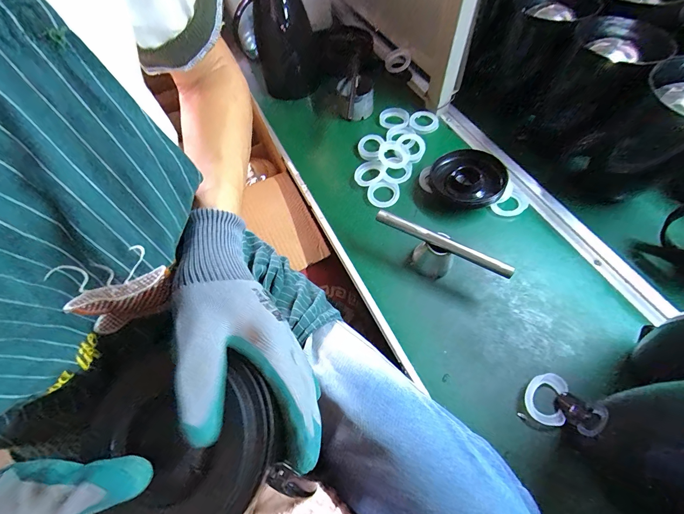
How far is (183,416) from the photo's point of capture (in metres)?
0.18

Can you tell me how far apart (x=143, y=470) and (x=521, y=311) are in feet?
1.54

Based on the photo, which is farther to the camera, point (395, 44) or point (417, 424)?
point (395, 44)

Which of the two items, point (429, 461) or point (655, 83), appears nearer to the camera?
point (429, 461)

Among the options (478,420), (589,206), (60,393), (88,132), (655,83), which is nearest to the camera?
(88,132)

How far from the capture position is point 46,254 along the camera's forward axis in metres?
0.17

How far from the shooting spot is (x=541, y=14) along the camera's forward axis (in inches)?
21.52

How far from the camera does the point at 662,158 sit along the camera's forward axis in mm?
467

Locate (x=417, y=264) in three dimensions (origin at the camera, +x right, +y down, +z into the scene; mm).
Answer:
(119, 12, 500)

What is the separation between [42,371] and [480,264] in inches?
17.96

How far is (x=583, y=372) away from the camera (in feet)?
1.35

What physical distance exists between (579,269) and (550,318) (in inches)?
4.24

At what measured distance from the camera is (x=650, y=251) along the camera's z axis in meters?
0.52

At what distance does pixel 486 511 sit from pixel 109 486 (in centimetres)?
26.1

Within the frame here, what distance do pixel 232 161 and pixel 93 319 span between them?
0.535 ft

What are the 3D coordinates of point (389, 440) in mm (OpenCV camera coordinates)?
(43, 167, 288)

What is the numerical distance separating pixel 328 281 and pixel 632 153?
1.720ft

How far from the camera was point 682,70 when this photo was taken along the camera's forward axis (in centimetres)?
44.2

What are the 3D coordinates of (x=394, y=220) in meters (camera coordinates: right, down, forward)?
(0.077, -0.054, 0.470)

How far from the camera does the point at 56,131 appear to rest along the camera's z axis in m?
0.14

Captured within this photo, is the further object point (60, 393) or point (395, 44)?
point (395, 44)

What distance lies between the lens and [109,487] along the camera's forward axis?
0.17 metres

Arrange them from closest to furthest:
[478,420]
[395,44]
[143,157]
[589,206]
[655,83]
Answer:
1. [143,157]
2. [478,420]
3. [655,83]
4. [589,206]
5. [395,44]
